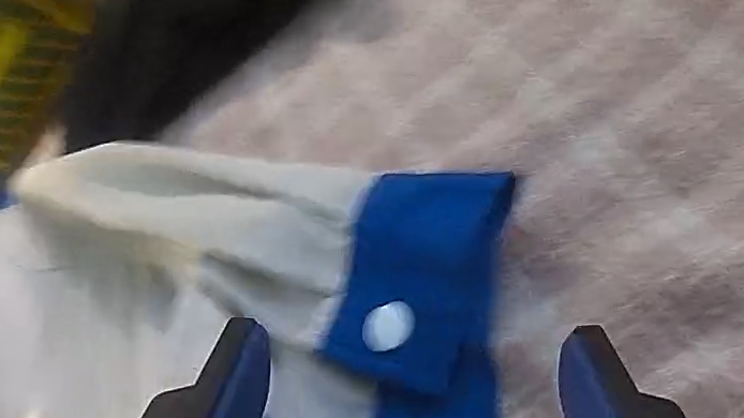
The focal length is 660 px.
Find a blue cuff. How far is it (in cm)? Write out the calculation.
Position in the image: (426, 244)
Endpoints: (391, 385), (452, 173)
Size in pixels = sqrt((452 - 391)^2 + (385 - 173)^2) = 221 px
Real size ≈ 6.4 cm
Distance = focal length * real size / size in pixels = 660 * 6.4 / 221 = 19.1 cm
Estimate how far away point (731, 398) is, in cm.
12.8
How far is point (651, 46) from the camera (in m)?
0.20
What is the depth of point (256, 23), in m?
0.37
